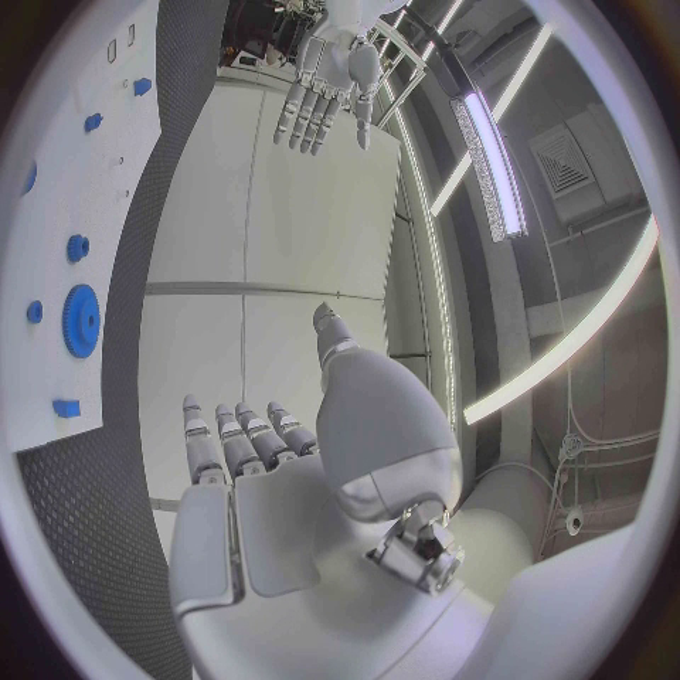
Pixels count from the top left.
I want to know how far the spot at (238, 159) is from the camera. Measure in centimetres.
84.8
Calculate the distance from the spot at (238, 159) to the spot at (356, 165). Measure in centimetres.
77.6
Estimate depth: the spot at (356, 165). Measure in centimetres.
112.4
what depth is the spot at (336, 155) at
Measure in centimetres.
104.9
